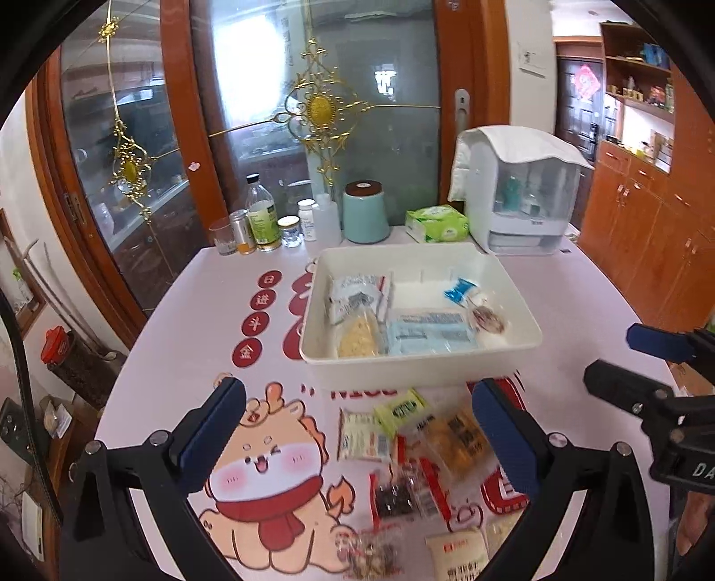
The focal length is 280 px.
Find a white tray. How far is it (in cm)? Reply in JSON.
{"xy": [514, 358], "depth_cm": 31.6}
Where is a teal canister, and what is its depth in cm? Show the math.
Position in the image: (366, 217)
Edges: (342, 213), (385, 211)
Span in the image = √((385 − 342)² + (213 − 211)²) = 43 px
Real span ≈ 10.1 cm
Distance from the camera = focal length × real span / span in the image = 280 × 10.1 / 43 = 65.8 cm
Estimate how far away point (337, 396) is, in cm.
36.7
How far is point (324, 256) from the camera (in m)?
0.486
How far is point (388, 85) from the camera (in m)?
0.503
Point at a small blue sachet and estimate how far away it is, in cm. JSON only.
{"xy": [458, 288], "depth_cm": 48.0}
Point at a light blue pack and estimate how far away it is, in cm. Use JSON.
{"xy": [428, 333], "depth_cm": 38.7}
